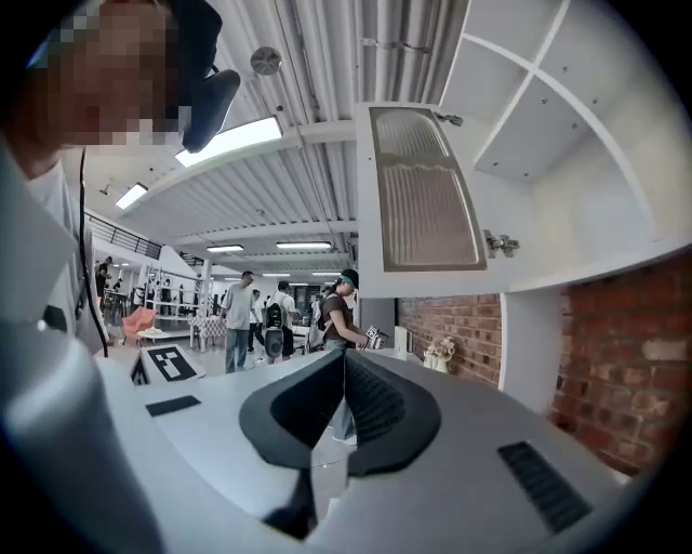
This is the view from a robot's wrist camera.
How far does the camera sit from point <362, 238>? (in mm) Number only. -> 296
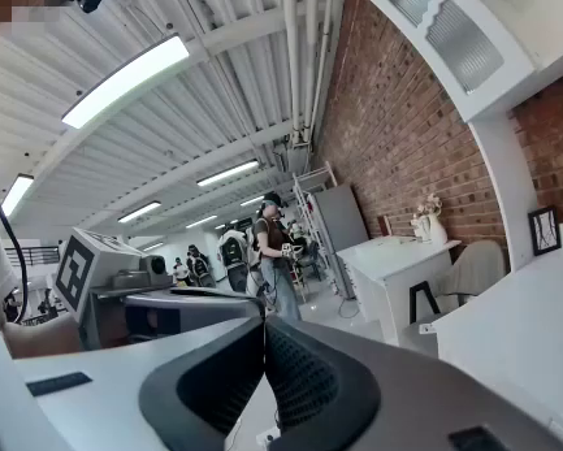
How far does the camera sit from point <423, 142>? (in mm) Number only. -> 1045
